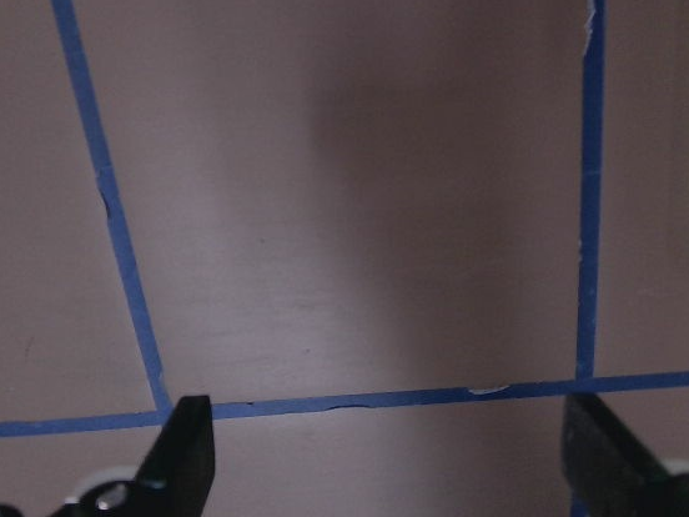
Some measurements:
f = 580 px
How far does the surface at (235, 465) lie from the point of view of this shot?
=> About 35.2 cm.
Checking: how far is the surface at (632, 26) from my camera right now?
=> Its depth is about 26.6 cm.
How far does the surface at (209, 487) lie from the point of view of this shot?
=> Somewhere near 14.0 cm.
